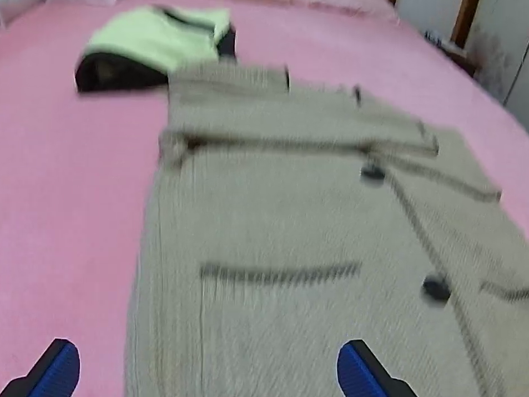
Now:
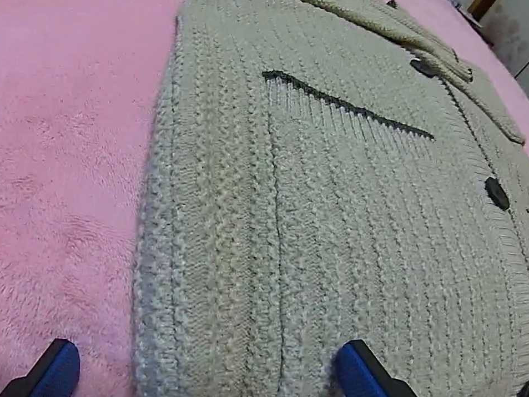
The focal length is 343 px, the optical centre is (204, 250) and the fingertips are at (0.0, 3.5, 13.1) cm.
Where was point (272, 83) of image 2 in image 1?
[205, 281]
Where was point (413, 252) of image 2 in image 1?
[310, 388]
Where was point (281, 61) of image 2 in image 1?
[217, 248]
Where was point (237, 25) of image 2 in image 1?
[189, 211]
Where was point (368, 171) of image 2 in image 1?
[277, 332]
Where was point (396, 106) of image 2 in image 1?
[326, 247]
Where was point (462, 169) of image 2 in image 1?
[392, 285]
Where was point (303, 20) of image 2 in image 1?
[250, 176]
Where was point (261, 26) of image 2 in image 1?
[209, 203]
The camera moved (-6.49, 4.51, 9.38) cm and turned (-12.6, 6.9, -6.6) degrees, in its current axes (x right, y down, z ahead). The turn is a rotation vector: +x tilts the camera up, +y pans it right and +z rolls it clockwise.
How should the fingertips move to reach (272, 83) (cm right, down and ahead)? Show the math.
Same point in image 1: (205, 281)
Lens distortion: too large to triangulate
Estimated depth ≈ 16.2 cm
Right of the camera ≈ 3.6 cm
Down from the camera ≈ -8.8 cm
Offset = (right, down, depth) − fingertips = (3.6, -8.8, 16.2) − (0.0, 3.5, 13.1) = (3.6, -12.3, 3.1) cm
Between the fingers? no
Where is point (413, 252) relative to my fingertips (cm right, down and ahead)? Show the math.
Same point in image 1: (310, 388)
Lens distortion: too large to triangulate
Estimated depth ≈ 13.7 cm
Right of the camera ≈ 9.7 cm
Down from the camera ≈ 0.1 cm
Offset = (right, down, depth) − fingertips = (9.7, 0.1, 13.7) − (0.0, 3.5, 13.1) = (9.7, -3.4, 0.6) cm
Between the fingers? no
